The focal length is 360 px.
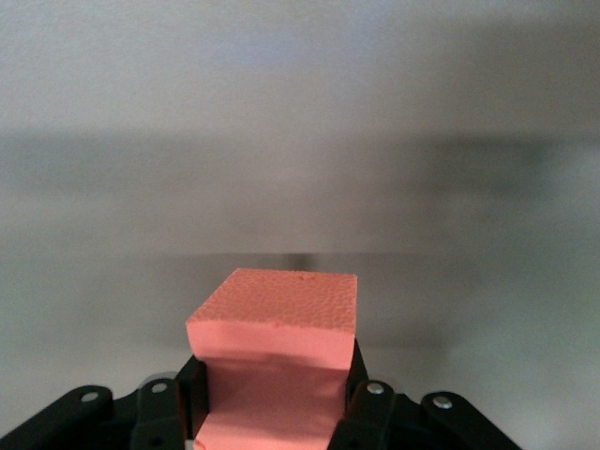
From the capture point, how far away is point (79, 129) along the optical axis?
18.3cm

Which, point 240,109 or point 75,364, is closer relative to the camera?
point 240,109

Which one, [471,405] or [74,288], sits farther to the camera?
[74,288]

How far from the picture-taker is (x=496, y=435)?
0.093 meters

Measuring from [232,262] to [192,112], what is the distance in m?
0.088

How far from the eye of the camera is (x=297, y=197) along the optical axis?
20.3cm

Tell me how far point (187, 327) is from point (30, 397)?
221 mm

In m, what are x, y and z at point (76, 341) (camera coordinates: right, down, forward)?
(-0.150, 0.075, 0.238)

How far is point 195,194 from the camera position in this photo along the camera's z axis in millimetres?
200

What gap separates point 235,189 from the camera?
0.200 meters

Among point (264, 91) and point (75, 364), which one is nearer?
point (264, 91)

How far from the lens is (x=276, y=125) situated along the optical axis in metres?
0.186

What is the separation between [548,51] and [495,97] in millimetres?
31

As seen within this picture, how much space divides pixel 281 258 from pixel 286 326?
0.336ft

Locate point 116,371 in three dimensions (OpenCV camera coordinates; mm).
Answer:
(-129, 99, 250)

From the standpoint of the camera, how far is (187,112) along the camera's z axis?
18.2cm

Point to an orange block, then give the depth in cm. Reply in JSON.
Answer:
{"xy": [277, 328], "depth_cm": 11.8}

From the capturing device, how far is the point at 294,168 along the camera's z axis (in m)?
0.196
